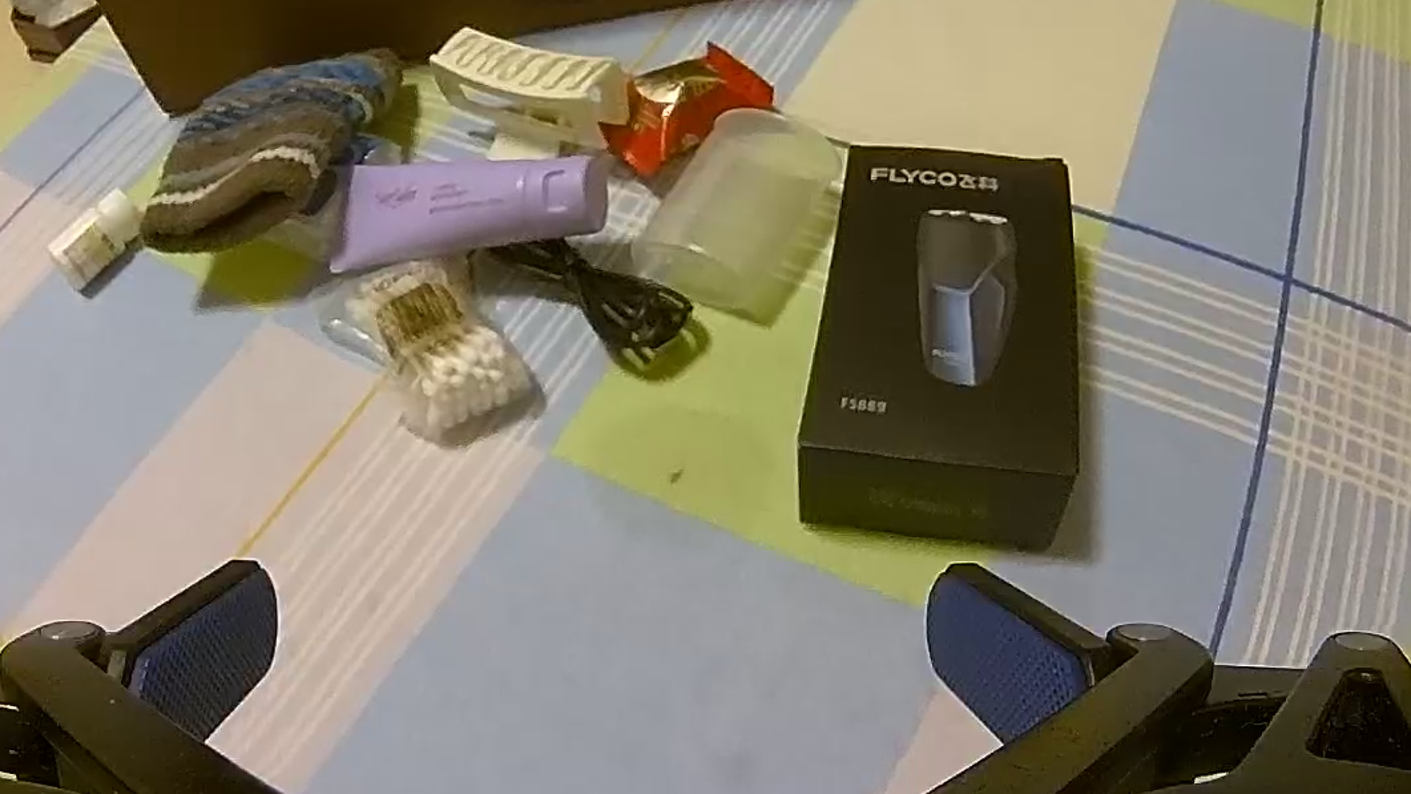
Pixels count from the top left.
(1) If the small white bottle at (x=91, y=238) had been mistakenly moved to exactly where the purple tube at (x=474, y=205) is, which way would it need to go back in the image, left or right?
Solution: left
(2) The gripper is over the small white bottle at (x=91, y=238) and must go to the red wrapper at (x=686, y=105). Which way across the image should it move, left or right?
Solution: right
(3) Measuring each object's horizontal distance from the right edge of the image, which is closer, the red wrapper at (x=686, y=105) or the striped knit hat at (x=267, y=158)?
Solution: the red wrapper
